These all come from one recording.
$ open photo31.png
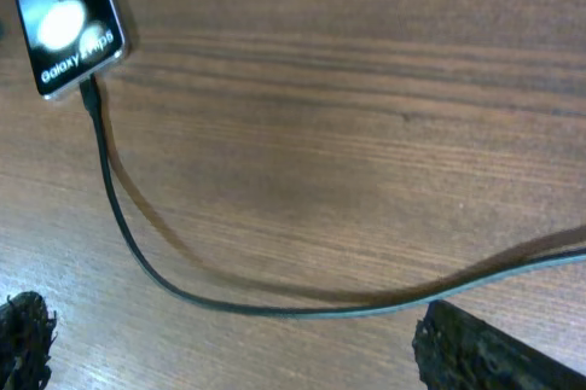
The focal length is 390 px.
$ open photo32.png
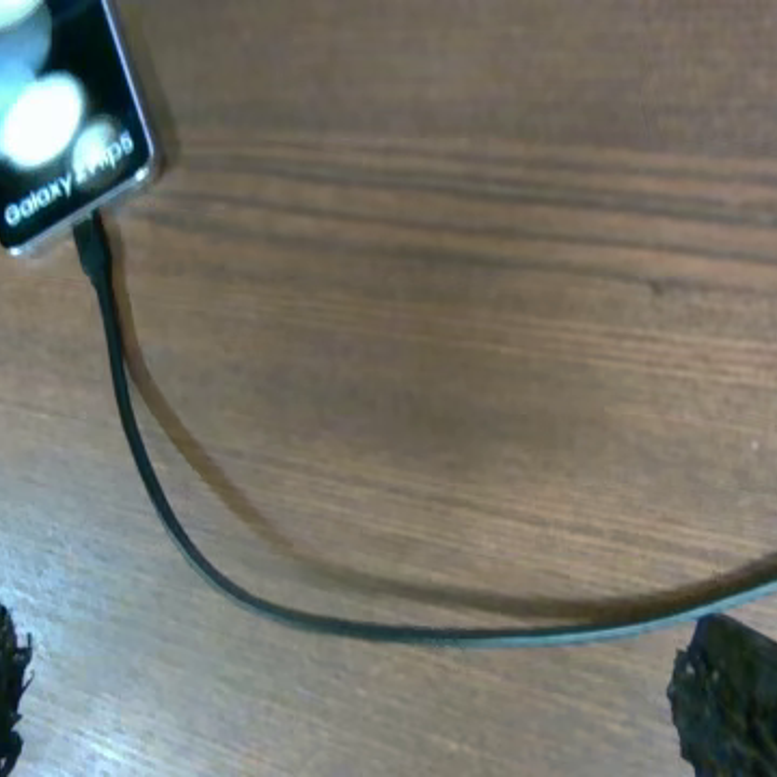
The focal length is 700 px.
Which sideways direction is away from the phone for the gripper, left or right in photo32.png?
right

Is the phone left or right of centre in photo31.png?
left

